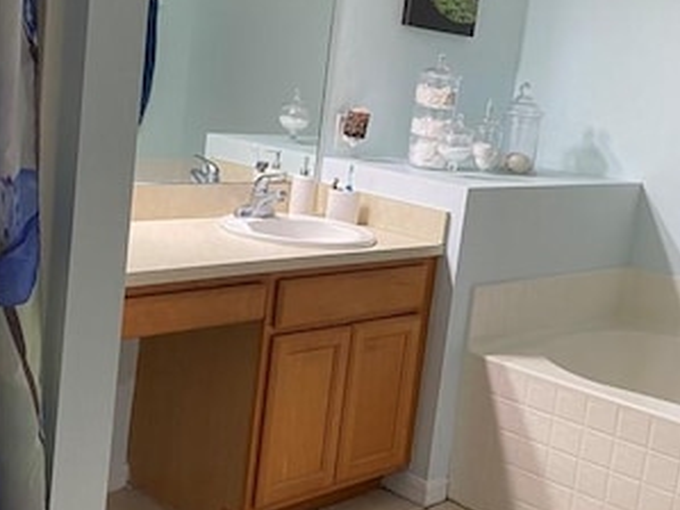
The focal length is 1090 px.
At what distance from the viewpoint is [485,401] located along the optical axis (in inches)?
127

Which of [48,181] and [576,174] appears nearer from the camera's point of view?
[48,181]

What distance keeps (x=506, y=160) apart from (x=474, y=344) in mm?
771

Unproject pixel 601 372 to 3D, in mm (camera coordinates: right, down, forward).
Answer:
(867, 388, 3638)

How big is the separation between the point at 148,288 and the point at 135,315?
69 mm

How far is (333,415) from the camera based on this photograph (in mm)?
2987

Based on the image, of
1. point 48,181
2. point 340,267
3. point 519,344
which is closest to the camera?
point 48,181

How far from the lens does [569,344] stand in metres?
3.57

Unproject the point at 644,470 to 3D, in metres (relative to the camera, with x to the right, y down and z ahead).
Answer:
(0.80, 0.57, 2.89)

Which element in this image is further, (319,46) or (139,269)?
(319,46)

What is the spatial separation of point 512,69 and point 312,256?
1.64 meters

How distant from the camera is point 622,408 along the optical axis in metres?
2.92

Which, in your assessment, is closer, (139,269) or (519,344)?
(139,269)

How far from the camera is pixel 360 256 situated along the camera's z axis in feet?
9.55

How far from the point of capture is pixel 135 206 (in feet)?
9.63

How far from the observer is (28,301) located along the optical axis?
1645mm

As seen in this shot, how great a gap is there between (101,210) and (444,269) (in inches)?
61.0

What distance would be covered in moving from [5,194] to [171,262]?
0.93 meters

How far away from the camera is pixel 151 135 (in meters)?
2.94

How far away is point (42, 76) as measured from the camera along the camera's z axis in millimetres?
1713

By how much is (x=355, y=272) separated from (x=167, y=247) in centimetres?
54

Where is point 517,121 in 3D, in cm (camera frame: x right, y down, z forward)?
(64, -48, 392)

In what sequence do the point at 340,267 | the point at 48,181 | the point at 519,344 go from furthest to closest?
the point at 519,344
the point at 340,267
the point at 48,181
